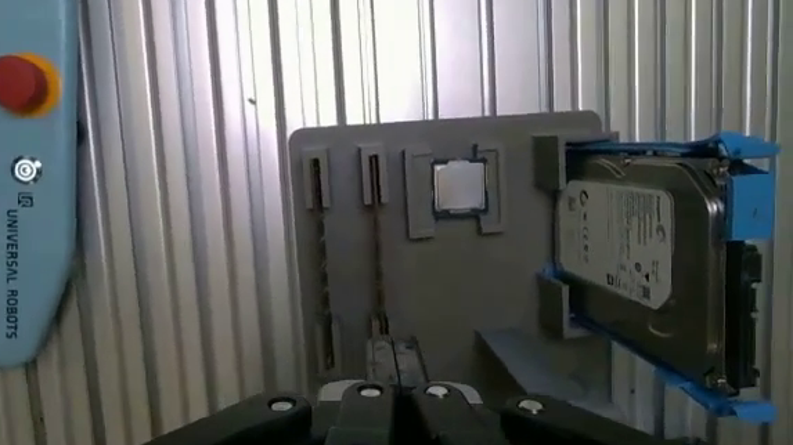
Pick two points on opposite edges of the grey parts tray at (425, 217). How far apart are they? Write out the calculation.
Real size ≈ 16.9 cm
Edges: (298, 259), (552, 254)
Apparent size = √((552 − 298)² + (259 − 254)²) = 254 px
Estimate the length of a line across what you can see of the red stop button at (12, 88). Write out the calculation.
Real size ≈ 2.9 cm
Edges: (2, 107), (29, 61)
Apparent size = √((29 − 2)² + (107 − 61)²) = 53 px
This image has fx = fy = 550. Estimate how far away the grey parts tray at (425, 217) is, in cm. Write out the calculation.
Distance from the camera = focal length × real size ÷ apparent size = 550 × 16.9 ÷ 254 = 36.6 cm
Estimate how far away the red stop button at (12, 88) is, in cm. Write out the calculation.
Distance from the camera = focal length × real size ÷ apparent size = 550 × 2.9 ÷ 53 = 30.1 cm
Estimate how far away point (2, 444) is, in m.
0.37
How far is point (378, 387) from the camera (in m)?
0.12
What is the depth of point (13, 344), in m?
0.33
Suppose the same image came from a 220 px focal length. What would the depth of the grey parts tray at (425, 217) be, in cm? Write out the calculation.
Distance from the camera = focal length × real size ÷ apparent size = 220 × 16.9 ÷ 254 = 14.6 cm
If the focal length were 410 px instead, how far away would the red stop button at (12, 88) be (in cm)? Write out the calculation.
Distance from the camera = focal length × real size ÷ apparent size = 410 × 2.9 ÷ 53 = 22.4 cm
